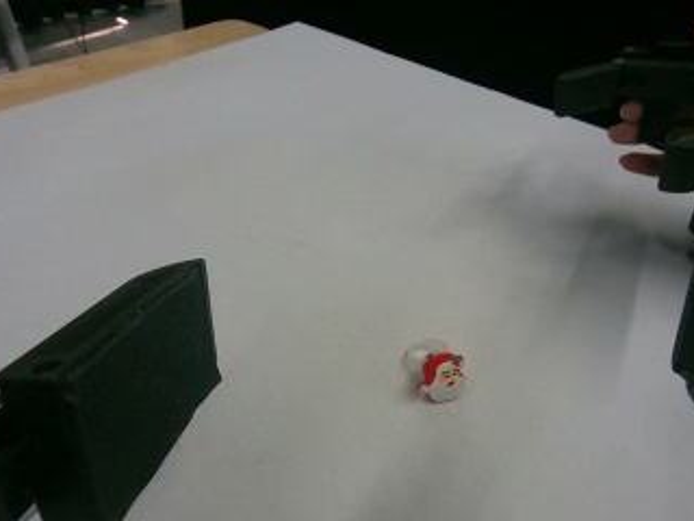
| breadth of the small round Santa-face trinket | 2.3 cm |
